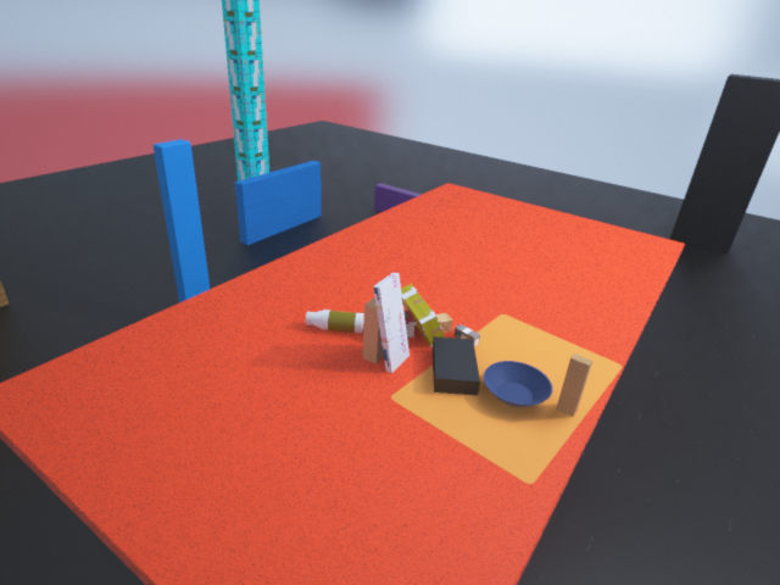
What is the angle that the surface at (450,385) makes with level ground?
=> 88 degrees
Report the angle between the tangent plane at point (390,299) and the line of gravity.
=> 12 degrees
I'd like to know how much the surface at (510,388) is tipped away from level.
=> 2 degrees
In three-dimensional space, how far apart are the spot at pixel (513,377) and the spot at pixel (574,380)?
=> 14 cm
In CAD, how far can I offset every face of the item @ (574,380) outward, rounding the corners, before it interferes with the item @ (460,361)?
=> 15 cm
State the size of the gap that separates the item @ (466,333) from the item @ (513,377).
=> 10 cm
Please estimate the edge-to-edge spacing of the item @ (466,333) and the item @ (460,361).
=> 2 cm
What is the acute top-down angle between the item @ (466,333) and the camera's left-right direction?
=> 44 degrees
